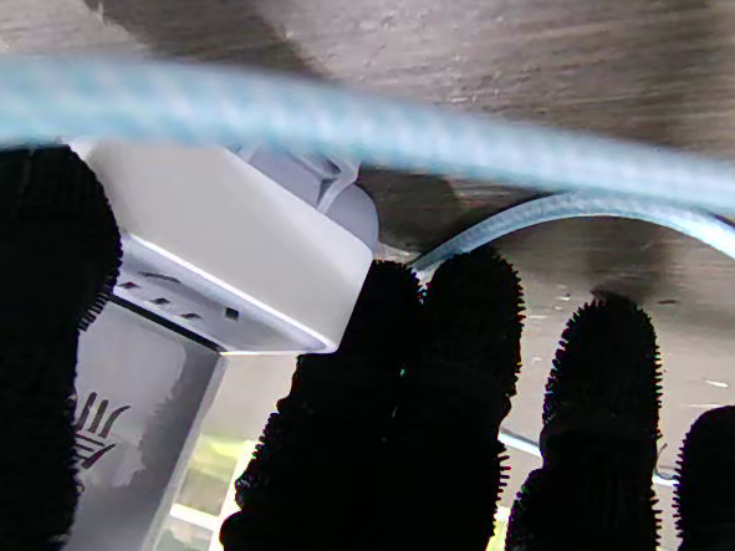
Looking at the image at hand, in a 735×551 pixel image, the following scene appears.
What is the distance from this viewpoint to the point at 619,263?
0.12 metres

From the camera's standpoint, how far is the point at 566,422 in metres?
0.12

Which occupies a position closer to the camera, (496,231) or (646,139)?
(646,139)

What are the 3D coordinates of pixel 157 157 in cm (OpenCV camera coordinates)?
(-3.0, -1.7, 9.6)

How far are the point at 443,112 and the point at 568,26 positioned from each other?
23 millimetres

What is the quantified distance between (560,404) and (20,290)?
8.7cm

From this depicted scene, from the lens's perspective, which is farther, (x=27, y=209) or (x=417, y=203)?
(x=417, y=203)

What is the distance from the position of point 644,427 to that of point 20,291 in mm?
96

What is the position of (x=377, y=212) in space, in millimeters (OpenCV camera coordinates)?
(2, -11, 117)

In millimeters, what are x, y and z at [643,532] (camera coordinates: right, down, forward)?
(44, 41, 107)

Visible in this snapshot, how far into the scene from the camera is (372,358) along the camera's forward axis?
0.377 feet

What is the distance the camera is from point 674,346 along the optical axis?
0.14 metres

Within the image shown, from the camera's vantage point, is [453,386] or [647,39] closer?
[647,39]

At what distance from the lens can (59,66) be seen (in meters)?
0.11

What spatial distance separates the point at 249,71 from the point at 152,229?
0.084 ft

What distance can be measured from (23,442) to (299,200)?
5.6 cm

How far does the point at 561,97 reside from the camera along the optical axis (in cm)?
8.1

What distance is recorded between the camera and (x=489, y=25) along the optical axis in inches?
2.91

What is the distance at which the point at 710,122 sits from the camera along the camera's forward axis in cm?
7.8

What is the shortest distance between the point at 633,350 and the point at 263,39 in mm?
79

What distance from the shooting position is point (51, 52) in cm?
10.5
